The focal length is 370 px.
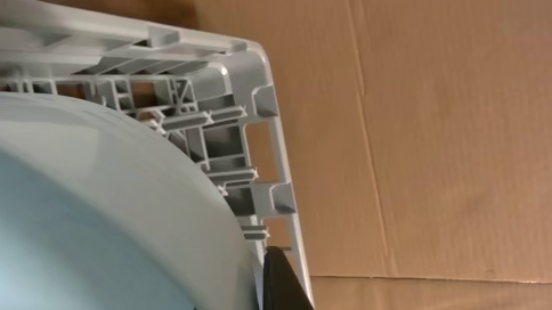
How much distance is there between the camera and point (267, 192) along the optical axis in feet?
1.21

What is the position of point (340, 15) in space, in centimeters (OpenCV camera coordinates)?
(6.3, -13.8, 36.4)

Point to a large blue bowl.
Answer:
(34,235)

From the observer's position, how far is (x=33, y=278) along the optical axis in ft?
0.38

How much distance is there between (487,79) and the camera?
330mm

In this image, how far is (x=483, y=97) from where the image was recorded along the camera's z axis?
33.6 cm

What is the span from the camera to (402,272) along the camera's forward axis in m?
0.41

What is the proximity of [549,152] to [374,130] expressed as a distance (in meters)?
0.15

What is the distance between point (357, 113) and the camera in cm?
38.4

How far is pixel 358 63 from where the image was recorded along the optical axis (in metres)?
0.37

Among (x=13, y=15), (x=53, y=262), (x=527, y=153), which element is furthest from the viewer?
(x=527, y=153)

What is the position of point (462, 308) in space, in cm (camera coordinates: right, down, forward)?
(19.5, 16.0, 39.9)

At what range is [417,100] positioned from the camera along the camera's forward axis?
1.176 feet

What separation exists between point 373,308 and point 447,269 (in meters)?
0.10

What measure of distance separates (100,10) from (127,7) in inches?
1.24

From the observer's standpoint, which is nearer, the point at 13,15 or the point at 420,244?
the point at 13,15

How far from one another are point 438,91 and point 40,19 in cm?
32.0

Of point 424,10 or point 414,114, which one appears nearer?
point 424,10
